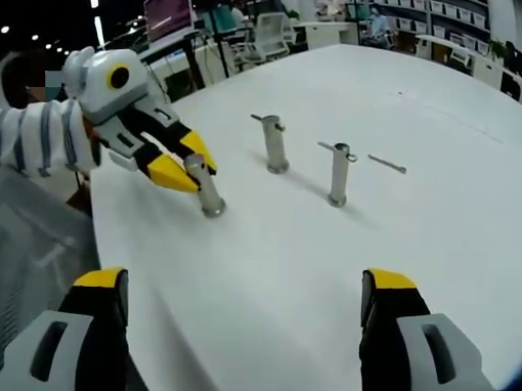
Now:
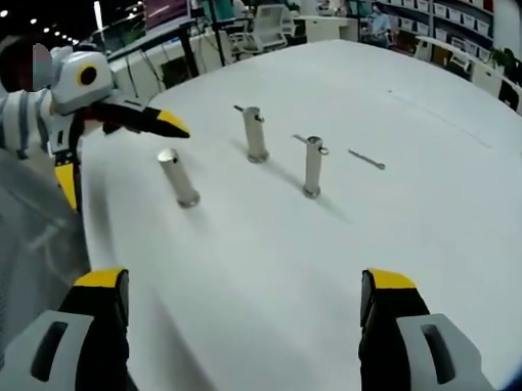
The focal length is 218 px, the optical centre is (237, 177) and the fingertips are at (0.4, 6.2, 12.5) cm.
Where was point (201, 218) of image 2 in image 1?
[226, 228]
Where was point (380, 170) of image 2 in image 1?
[402, 174]
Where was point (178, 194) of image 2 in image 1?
[203, 203]
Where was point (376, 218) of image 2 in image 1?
[402, 223]
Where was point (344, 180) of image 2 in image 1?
[369, 186]
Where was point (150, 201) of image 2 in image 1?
[173, 211]
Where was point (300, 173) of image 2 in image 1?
[324, 182]
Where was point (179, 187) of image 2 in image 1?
[204, 196]
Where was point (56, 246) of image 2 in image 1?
[66, 263]
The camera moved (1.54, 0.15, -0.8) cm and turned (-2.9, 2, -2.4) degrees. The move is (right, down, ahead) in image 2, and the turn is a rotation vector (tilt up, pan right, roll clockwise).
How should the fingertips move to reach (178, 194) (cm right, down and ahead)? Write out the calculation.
Match in image 1: (203, 203)
Lens distortion: too large to triangulate
Estimated depth ≈ 21.8 cm
Right of the camera ≈ -6.1 cm
Down from the camera ≈ 1.8 cm
From the fingertips = (right, down, depth) - fingertips = (-6.1, 1.8, 21.8) - (0.4, 6.2, 12.5) = (-6.5, -4.4, 9.3) cm
Between the fingers? no
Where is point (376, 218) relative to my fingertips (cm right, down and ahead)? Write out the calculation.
Match in image 1: (402, 223)
Lens distortion: too large to triangulate
Estimated depth ≈ 17.3 cm
Right of the camera ≈ 13.0 cm
Down from the camera ≈ 3.9 cm
From the fingertips = (right, down, depth) - fingertips = (13.0, 3.9, 17.3) - (0.4, 6.2, 12.5) = (12.6, -2.3, 4.8) cm
Between the fingers? no
